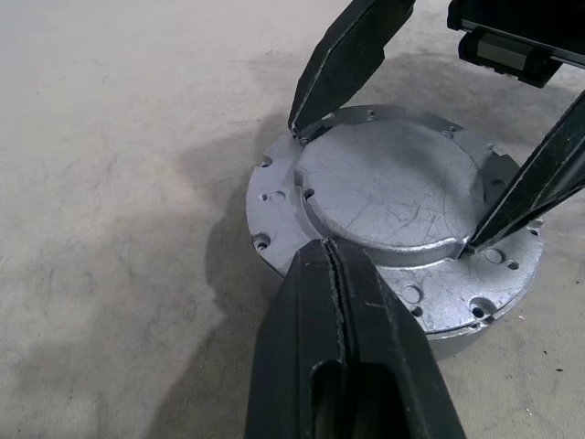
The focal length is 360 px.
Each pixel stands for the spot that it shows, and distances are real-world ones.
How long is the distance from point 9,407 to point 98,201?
0.089 m

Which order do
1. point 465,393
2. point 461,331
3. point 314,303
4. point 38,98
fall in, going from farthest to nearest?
point 38,98, point 465,393, point 461,331, point 314,303

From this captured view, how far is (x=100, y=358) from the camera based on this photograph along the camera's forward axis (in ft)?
0.407

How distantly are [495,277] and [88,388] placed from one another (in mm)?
133

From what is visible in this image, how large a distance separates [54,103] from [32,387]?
179mm

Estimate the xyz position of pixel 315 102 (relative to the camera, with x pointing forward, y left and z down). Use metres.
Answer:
(0.135, -0.008, -0.045)

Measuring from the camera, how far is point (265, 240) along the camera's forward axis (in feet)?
0.372

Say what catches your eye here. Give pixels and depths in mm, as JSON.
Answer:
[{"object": "motor housing", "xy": [448, 306], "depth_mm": 95}]

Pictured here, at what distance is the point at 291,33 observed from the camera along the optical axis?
0.272 metres

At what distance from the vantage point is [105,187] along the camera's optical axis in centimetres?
17.5

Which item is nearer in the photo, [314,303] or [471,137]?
[314,303]

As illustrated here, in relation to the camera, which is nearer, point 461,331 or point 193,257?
point 461,331

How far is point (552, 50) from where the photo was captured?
0.387ft

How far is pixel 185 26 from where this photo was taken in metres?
0.288

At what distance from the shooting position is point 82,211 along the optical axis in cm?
16.6

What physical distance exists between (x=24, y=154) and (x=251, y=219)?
0.525 feet

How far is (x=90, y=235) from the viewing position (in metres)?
0.157

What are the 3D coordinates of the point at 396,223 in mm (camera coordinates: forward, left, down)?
(103, -29, 0)
